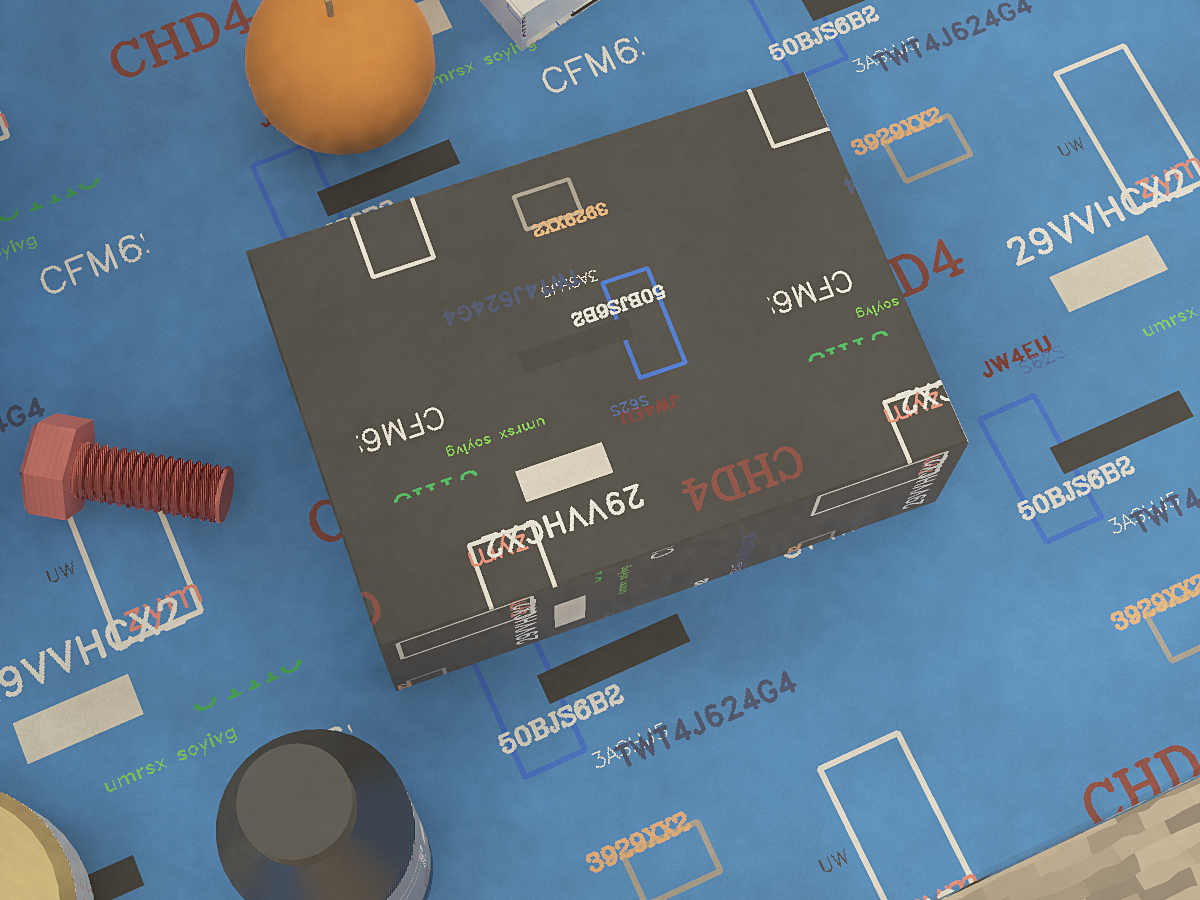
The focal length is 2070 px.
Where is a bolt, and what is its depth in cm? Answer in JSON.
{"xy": [114, 476], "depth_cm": 68.3}
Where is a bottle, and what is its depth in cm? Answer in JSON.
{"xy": [321, 824], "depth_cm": 53.3}
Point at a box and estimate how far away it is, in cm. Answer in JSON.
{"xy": [605, 377], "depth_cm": 65.5}
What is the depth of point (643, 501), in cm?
64.2
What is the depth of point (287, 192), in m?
0.744
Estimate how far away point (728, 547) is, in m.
0.665
